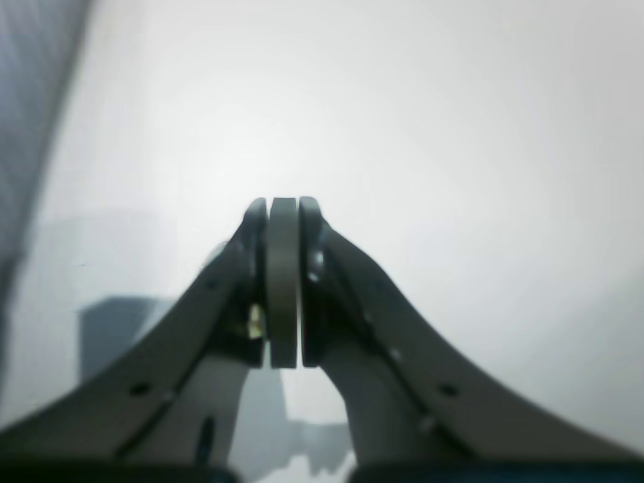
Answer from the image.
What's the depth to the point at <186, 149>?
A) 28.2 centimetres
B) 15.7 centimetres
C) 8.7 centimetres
B
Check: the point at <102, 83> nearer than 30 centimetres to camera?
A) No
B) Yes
B
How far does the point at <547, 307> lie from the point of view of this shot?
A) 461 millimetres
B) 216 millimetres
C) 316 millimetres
B
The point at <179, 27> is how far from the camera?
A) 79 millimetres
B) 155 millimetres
B
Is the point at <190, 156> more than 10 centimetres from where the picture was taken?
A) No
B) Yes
B
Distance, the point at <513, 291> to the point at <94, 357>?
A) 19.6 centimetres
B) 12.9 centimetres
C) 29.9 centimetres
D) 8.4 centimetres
A
